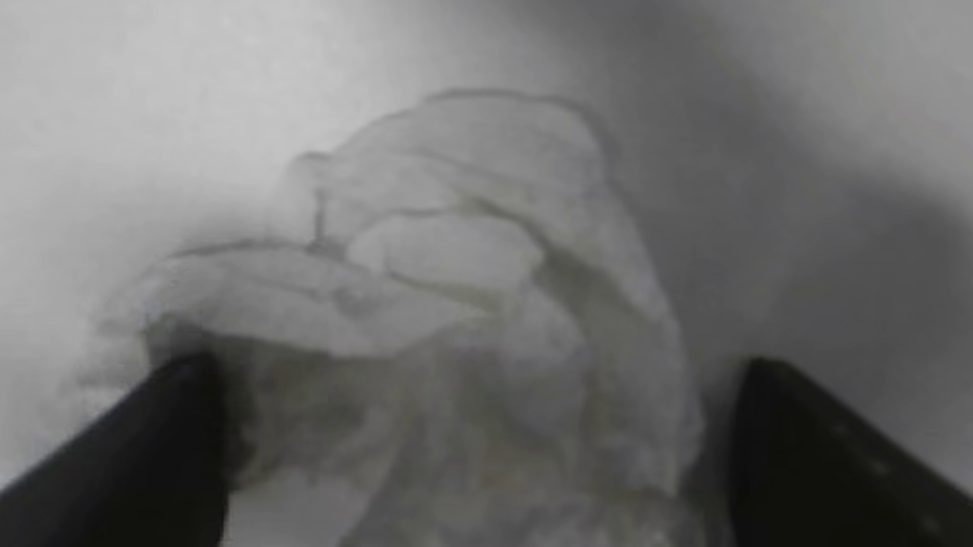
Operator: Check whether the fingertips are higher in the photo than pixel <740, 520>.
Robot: yes
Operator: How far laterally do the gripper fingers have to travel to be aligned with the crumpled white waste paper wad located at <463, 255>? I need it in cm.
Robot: left 0.1 cm
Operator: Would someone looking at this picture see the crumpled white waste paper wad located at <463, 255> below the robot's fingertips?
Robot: no
